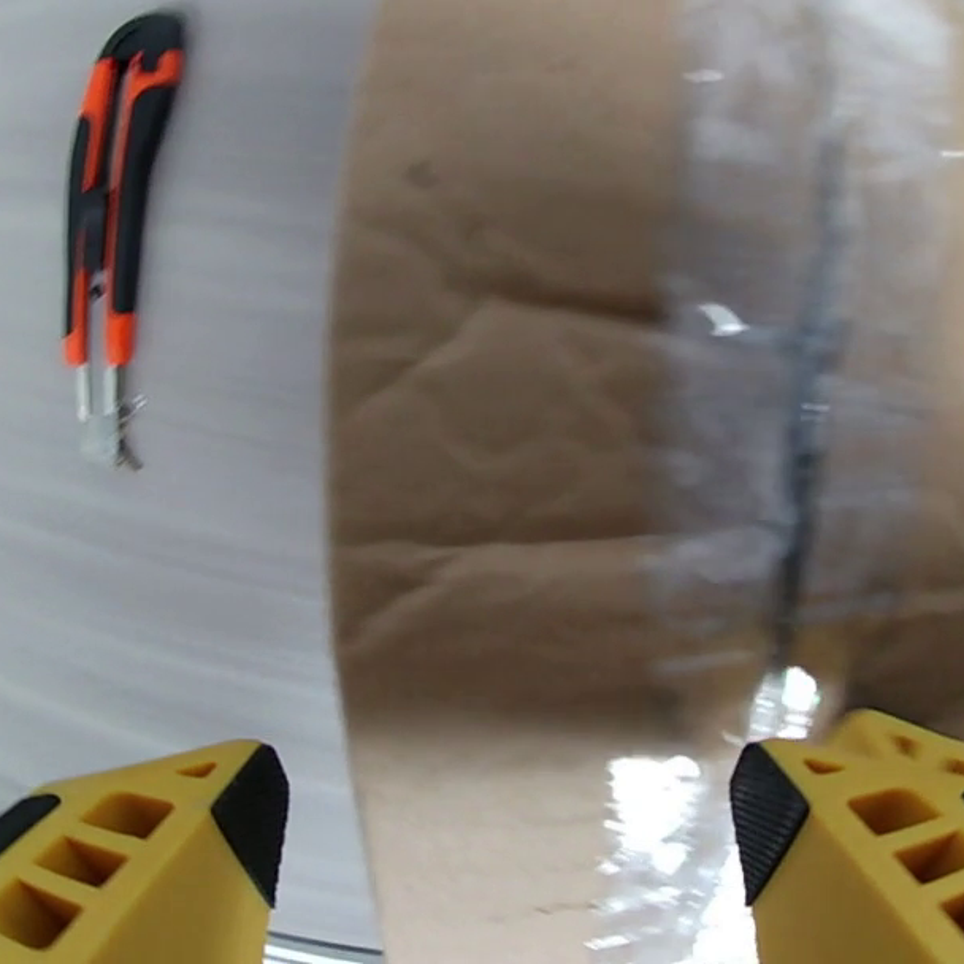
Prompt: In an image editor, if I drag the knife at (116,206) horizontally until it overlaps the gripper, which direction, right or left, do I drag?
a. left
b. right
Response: b

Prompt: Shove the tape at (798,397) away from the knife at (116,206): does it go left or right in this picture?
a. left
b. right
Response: b

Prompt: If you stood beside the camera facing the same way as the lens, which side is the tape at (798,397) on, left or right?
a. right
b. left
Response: a

